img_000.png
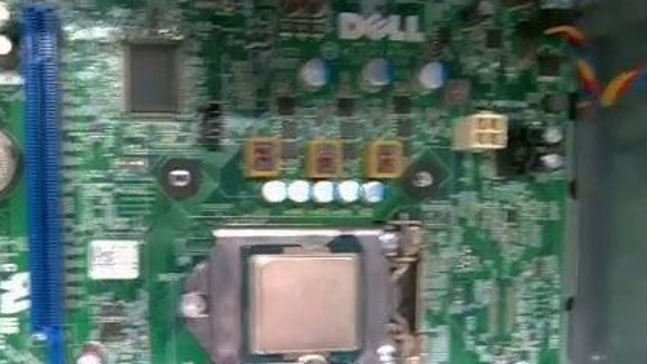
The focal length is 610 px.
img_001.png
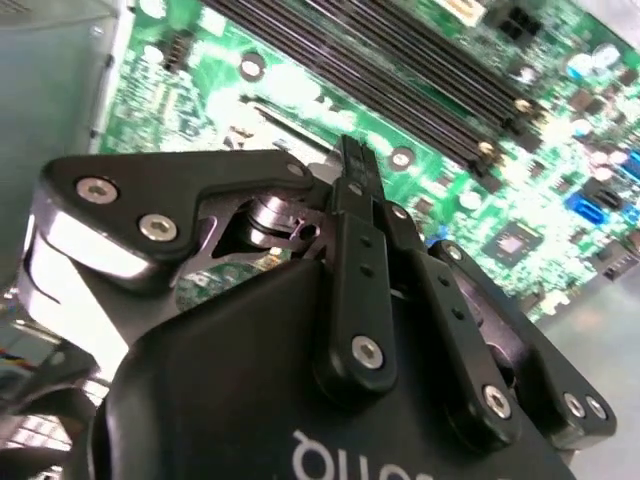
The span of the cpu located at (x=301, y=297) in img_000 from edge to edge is 3.4 cm.
